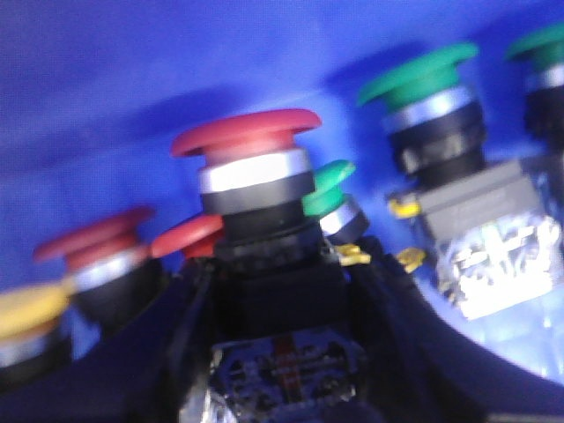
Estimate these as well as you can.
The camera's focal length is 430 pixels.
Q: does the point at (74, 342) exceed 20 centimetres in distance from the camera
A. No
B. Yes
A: A. No
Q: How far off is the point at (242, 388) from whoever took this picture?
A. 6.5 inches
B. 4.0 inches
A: B. 4.0 inches
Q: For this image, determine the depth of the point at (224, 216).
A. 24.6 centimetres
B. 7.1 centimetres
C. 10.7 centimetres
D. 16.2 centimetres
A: C. 10.7 centimetres
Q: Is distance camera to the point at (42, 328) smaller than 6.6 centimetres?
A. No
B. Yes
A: A. No
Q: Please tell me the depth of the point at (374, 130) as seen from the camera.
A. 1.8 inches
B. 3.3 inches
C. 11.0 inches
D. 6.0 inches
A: D. 6.0 inches
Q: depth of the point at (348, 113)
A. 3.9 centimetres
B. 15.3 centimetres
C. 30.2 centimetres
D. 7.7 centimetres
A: B. 15.3 centimetres
